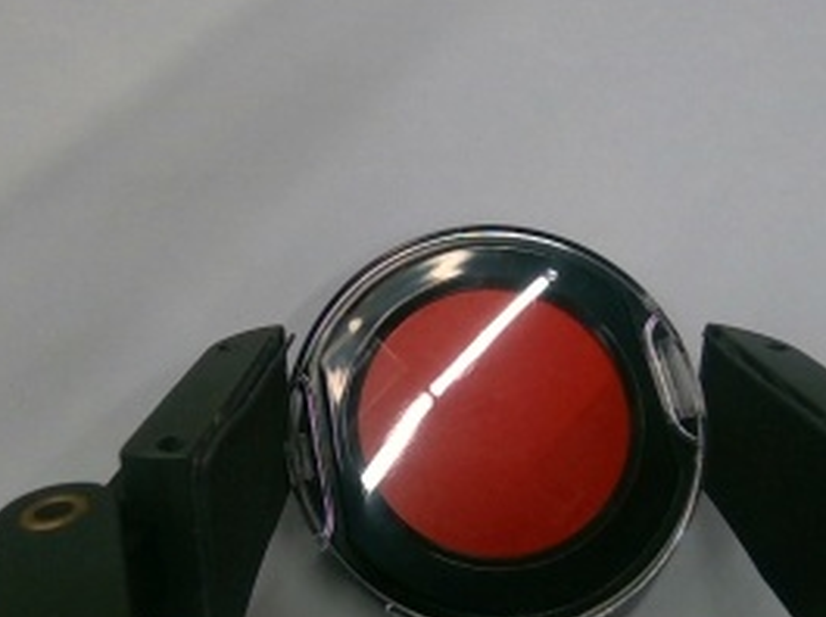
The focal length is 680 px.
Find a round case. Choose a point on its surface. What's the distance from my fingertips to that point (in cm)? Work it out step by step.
Where the fingertips would meet: pixel (483, 372), depth ≈ 11.2 cm
Round case: pixel (497, 431), depth ≈ 8.5 cm
Ahead = object depth − fingertip depth = 8.5 − 11.2 = -2.7 cm
Right of the fingertips ≈ -0.1 cm
Down from the fingertips ≈ 0.6 cm
Straight-line distance = √(ahead² + right² + down²) = √((-2.7)² + (-0.1)² + 0.6²) = 2.8 cm
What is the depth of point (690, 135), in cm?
13.4
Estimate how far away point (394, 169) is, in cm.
13.0
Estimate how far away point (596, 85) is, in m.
0.14
